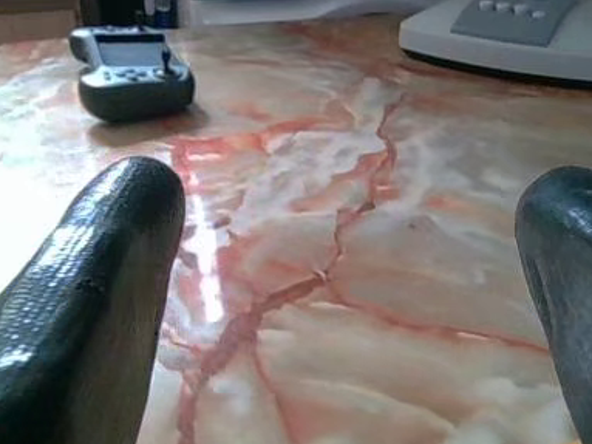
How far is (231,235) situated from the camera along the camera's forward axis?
1.140ft

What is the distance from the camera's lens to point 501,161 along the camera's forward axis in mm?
427

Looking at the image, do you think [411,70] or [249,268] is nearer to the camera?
[249,268]

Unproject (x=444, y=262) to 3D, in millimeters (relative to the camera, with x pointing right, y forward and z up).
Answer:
(77, 324, -20)

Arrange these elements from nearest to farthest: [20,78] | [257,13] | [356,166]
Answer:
[356,166]
[20,78]
[257,13]

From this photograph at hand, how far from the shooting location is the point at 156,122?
490 millimetres

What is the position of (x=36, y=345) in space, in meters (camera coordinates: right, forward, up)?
(-0.025, 0.062, -0.012)

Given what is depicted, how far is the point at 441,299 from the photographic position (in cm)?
30.0

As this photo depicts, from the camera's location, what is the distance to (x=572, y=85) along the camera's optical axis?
0.57 m

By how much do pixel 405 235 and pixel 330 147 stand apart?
0.406ft

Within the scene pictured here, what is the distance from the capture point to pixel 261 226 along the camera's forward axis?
35.7 centimetres

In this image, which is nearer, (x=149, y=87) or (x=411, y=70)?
(x=149, y=87)

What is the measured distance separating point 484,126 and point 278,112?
6.47 inches

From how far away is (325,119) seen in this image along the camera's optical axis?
1.613ft

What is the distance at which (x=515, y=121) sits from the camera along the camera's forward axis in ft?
1.61

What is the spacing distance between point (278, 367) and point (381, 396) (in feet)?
0.14

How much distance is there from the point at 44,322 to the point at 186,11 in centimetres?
87.3

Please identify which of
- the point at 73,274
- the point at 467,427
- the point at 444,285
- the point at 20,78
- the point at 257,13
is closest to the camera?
the point at 73,274

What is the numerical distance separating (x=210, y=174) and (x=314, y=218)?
8.8cm

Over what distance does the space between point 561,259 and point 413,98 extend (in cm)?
46.6

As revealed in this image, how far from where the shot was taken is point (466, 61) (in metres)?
0.59

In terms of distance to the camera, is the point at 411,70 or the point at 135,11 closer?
the point at 411,70

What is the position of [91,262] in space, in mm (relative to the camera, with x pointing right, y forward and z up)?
(-23, 73, -5)
